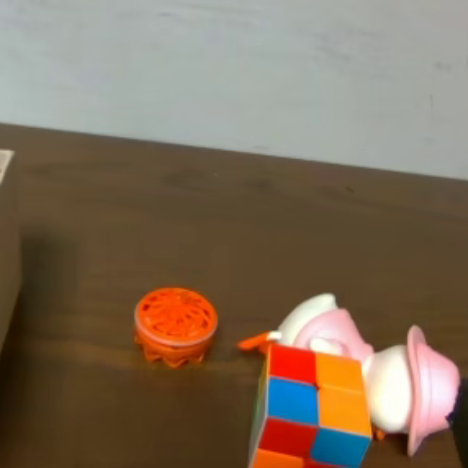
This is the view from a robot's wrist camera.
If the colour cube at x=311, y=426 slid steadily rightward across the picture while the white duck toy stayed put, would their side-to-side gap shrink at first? Yes.
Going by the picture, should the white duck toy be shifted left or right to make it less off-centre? Left.
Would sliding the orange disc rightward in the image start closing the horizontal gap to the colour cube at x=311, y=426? Yes.
